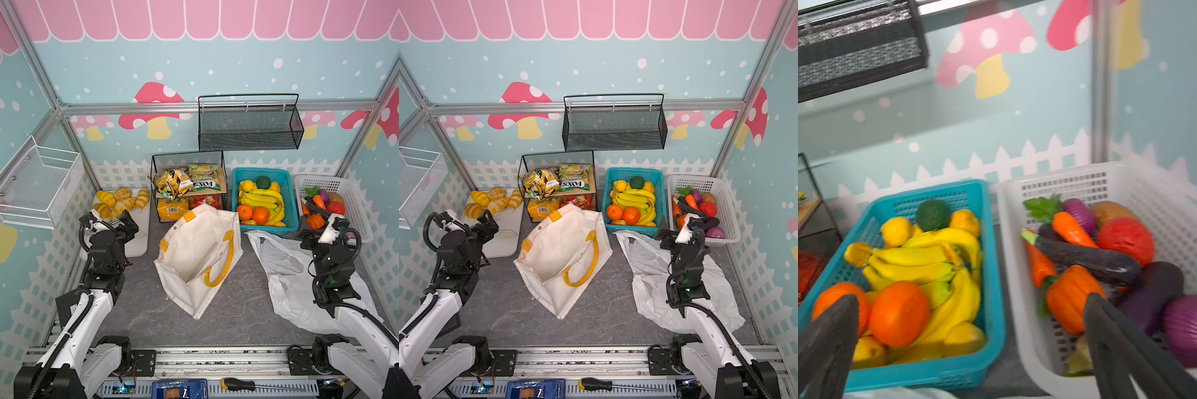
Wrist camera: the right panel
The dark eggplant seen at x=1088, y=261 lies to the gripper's right.
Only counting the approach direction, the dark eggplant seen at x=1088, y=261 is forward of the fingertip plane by 183mm.
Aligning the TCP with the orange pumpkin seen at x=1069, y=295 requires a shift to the right.
